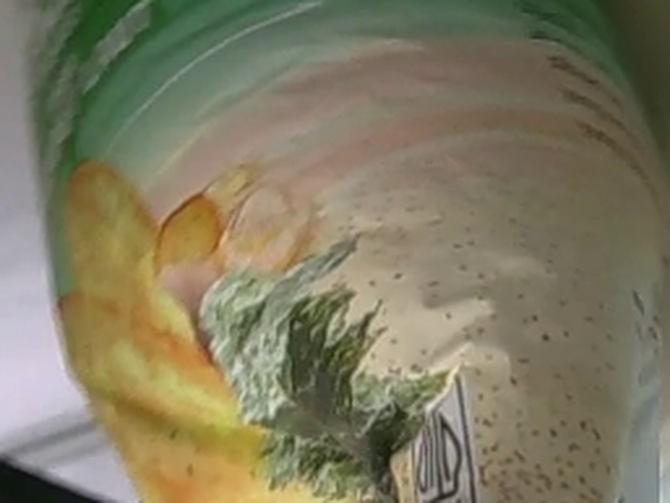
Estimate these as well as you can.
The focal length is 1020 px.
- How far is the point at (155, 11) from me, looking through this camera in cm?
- 16.5 centimeters.
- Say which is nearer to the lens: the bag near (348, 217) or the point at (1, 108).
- The bag near (348, 217).
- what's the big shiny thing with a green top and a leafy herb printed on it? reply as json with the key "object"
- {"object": "snack bag"}
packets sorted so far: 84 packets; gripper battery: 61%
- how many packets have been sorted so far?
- 84 packets
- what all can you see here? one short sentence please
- there's a big printed bag up close, with a pale surface and a bit of something dark behind it.
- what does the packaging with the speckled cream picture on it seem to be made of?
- shiny flexible plastic or foil
